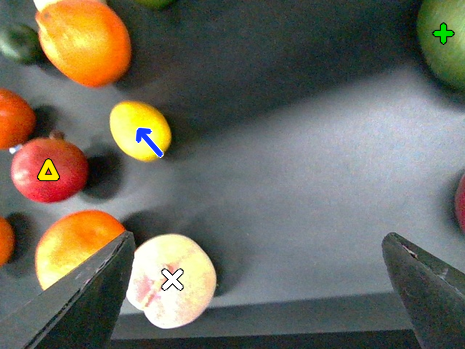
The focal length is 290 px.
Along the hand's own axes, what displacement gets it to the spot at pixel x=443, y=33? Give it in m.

right: 0.134 metres, then up: 0.057 metres, then forward: 0.141 metres

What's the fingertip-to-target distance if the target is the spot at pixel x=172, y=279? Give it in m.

0.167 metres

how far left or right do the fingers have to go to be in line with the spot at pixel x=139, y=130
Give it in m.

left: 0.104 metres

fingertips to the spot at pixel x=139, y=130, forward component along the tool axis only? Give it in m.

0.205 metres

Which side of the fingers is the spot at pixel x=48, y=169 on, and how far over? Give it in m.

left: 0.218 metres

